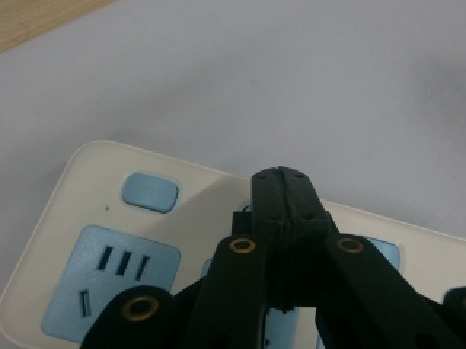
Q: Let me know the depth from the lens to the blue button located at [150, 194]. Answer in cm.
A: about 11.1 centimetres
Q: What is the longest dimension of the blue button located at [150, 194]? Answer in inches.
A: about 0.8 inches
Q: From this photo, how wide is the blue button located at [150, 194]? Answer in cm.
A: about 1.2 centimetres
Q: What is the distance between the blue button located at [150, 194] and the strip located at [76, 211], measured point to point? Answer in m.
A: about 0.025 metres
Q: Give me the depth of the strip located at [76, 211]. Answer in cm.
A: about 10.7 centimetres
